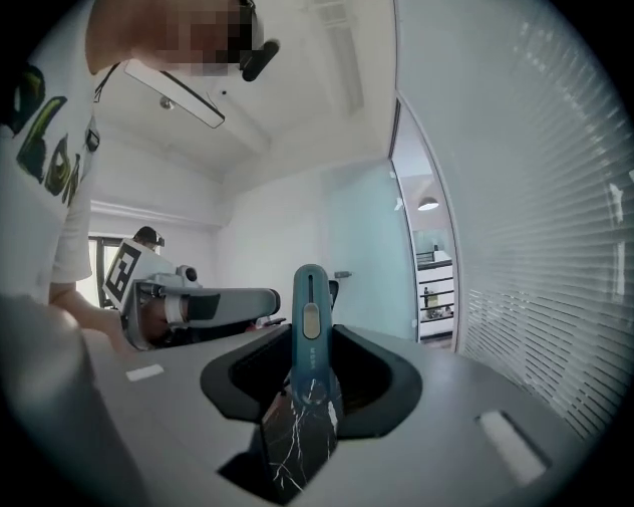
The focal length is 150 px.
Prompt: In this picture, how far from the camera is the surface at (368, 151)? Tell me briefly.
Response: Roughly 1.73 meters from the viewpoint.

Prompt: Give me the depth of the surface at (389, 306). Tell me briefly.
Response: Approximately 1.61 meters.

Prompt: Could you check if the surface at (285, 160) is closer to the camera than 1 meter? Yes or no?
Response: No

Prompt: depth from camera for the surface at (279, 220)
Tell me briefly.
Response: That's 2.12 meters.

Prompt: From this vantage point, how far off is the surface at (414, 165)? Tell me briefly.
Response: 1.60 meters from the camera.

Prompt: need distance the surface at (389, 306) to the surface at (216, 234)
Tell me briefly.
Response: That's roughly 3.17 meters.

Prompt: What's the length of the vector from the surface at (368, 151) to the surface at (285, 160)? Tell me briefly.
Response: About 1.28 meters, straight-line.

Prompt: What is the distance between the camera and the surface at (352, 228)? Tell me briefly.
Response: Roughly 1.77 meters.

